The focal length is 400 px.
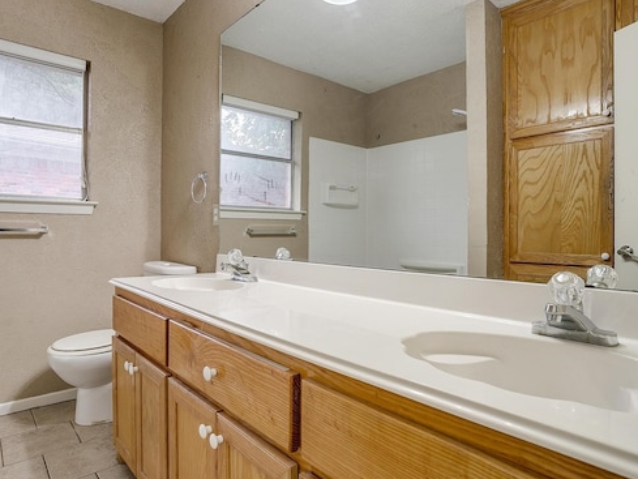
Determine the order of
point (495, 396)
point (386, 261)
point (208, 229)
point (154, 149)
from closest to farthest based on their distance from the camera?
point (495, 396) < point (386, 261) < point (208, 229) < point (154, 149)

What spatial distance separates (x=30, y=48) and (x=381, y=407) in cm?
275

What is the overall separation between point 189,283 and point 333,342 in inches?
50.2

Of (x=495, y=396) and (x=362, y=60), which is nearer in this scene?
(x=495, y=396)

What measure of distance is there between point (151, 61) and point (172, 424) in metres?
2.43

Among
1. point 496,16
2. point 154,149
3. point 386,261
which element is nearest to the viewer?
point 496,16

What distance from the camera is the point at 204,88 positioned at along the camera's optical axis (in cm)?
222

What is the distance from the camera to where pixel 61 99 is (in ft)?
7.92

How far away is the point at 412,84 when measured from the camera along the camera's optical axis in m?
1.20

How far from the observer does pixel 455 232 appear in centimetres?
113

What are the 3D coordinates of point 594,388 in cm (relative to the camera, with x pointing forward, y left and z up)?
(67, -46, -25)

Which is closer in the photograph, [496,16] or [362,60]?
[496,16]

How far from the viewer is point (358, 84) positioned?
136 centimetres

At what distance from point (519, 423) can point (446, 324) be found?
494 millimetres

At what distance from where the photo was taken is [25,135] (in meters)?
2.29

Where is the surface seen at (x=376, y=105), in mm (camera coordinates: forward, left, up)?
(1306, -188, 441)

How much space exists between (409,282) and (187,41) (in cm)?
212

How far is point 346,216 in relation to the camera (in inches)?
57.4

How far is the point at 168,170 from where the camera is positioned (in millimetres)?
2643

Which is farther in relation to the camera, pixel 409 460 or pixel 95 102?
pixel 95 102

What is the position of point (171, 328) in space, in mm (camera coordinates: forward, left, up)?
(1194, 445, -267)

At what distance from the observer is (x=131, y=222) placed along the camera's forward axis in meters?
2.62

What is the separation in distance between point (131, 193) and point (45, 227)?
53 centimetres
